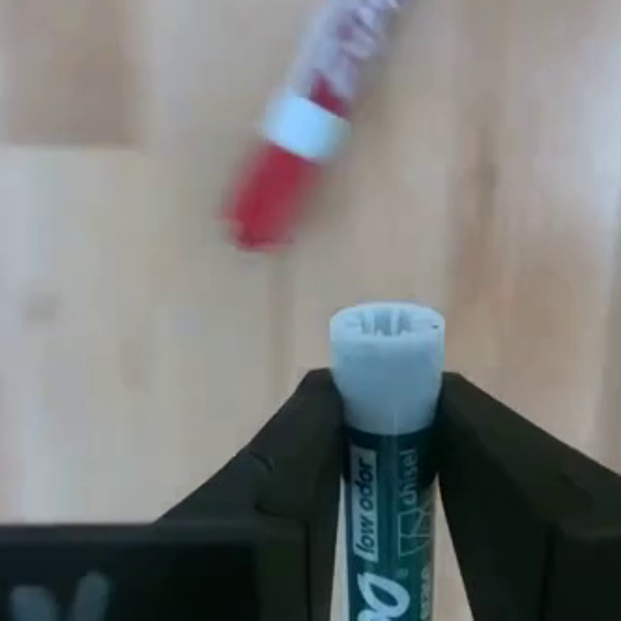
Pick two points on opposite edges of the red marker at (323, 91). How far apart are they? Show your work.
Real size ≈ 1.8 cm
Edge pixels: (291, 77), (353, 105)
Apparent size = √((353 − 291)² + (105 − 77)²) = 68 px
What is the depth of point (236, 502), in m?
0.062
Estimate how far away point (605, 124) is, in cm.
14.9
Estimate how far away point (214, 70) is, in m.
0.160
